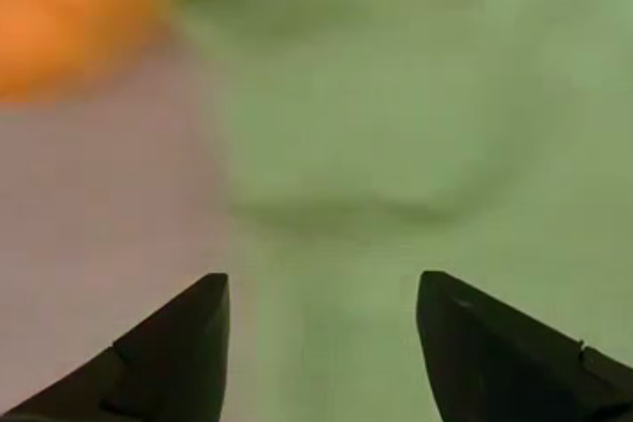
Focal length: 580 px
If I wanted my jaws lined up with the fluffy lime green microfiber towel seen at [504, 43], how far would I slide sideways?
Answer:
right: 6.8 cm
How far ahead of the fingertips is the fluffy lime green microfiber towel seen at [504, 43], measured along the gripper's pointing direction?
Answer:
9.6 cm
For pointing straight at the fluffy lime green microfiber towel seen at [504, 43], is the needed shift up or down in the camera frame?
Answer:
up
